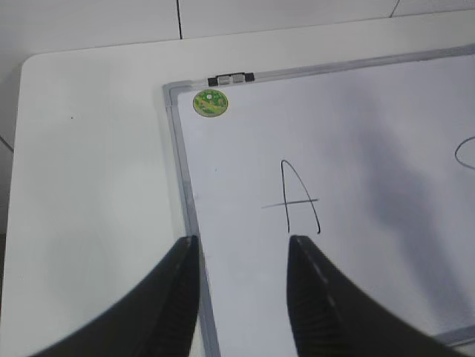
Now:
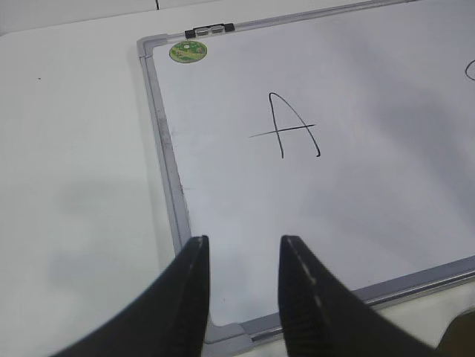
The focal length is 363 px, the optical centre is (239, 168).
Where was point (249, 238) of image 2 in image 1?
[251, 311]
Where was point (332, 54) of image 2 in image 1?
[344, 118]
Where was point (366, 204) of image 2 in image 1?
hidden
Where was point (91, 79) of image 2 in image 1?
[121, 130]
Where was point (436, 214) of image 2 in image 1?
[407, 303]
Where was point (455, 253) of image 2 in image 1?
hidden
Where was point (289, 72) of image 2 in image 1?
[302, 136]
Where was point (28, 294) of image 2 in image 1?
hidden
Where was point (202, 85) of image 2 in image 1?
[221, 145]
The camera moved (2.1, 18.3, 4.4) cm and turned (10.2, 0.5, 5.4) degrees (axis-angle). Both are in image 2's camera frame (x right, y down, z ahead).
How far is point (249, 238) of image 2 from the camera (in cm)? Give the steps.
Match in image 1: (251, 311)
Lens distortion: small
With the camera's turn undone = (251, 311) rotated by (-10.2, -0.5, -5.4) degrees = (267, 390)
Parallax in y = 390 - 238 = 152 px
Pixels from centre = 390 - 168 = 222 px
Depth = (focal length × move down - pixels from centre × move ahead) / parallax = (363 × 18.3 - 222 × 4.4) / 152 = (6642.9 - 976.8) / 152 = 5666.1 / 152 = 37.3 cm
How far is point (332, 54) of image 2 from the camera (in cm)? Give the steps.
Match in image 1: (344, 118)
Lens distortion: small
With the camera's turn undone = (344, 118) rotated by (-10.2, -0.5, -5.4) degrees = (337, 174)
Parallax in y = 174 - 54 = 120 px
Pixels from centre = 174 - 168 = 6 px
Depth = (focal length × move down - pixels from centre × move ahead) / parallax = (363 × 18.3 - 6 × 4.4) / 120 = (6642.9 - 26.4) / 120 = 6616.5 / 120 = 55.1 cm
